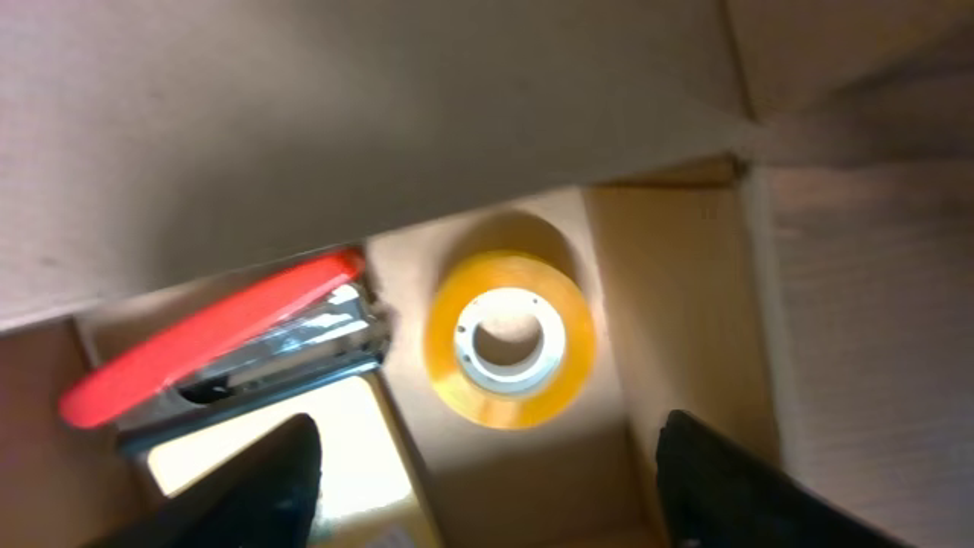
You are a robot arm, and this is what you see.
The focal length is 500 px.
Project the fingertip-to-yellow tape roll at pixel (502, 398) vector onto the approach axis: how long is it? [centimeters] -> 6.2 centimeters
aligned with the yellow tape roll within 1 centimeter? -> nope
